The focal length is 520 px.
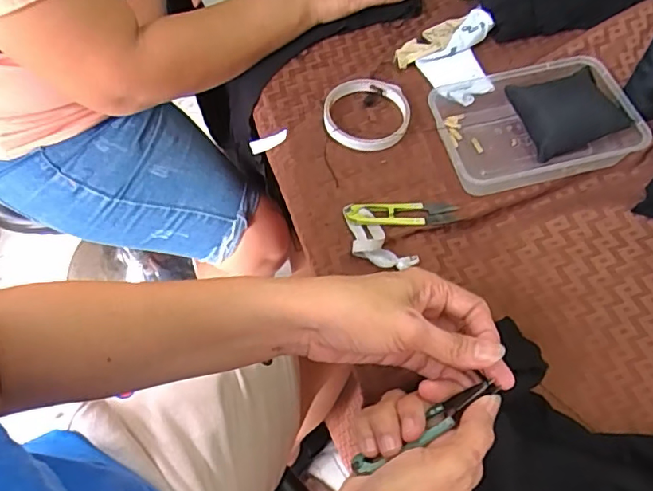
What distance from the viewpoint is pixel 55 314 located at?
1.092ft

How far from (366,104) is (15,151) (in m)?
0.44

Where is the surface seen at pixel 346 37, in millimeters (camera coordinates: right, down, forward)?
(22, -234, 592)

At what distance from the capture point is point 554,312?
439 mm

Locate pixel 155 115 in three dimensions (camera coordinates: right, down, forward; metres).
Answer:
(-0.226, -0.171, 0.693)

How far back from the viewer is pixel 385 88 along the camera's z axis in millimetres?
539

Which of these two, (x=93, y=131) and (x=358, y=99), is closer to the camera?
(x=358, y=99)

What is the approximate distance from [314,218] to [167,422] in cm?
22.9

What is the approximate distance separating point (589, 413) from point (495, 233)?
0.544 ft

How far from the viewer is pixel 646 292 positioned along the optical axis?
17.45 inches

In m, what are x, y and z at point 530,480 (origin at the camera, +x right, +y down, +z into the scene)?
(0.138, 0.158, 0.353)

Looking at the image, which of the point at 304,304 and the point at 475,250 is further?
the point at 475,250

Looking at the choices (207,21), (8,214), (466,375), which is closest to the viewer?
(466,375)

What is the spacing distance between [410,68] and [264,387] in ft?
1.21

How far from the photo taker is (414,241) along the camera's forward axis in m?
0.46

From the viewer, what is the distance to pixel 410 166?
50.1cm

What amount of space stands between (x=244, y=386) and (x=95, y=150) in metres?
0.36

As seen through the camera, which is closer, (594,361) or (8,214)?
(594,361)

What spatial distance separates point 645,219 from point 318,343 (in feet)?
1.11

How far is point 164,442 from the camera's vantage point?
472 mm

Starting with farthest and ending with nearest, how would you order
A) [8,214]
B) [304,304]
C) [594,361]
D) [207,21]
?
[8,214] > [207,21] > [594,361] > [304,304]

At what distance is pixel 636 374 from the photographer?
41.4 cm

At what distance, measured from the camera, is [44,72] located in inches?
18.73
